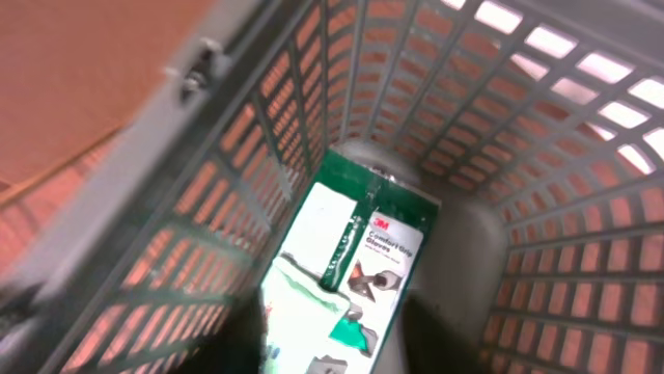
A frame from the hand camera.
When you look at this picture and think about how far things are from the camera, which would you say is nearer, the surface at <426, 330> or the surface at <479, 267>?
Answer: the surface at <426, 330>
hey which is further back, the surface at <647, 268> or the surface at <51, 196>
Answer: the surface at <51, 196>
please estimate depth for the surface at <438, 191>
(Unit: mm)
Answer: 362 mm
